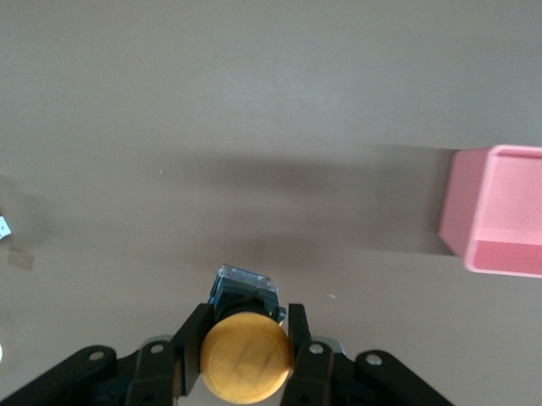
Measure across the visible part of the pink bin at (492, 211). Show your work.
Physical size: about 10.7 cm
Opposite edges: (490, 148), (490, 272)
Size in the image = 272 - 148 = 124 px
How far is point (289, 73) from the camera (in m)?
0.316
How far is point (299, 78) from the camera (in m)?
0.317
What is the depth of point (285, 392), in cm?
8.7
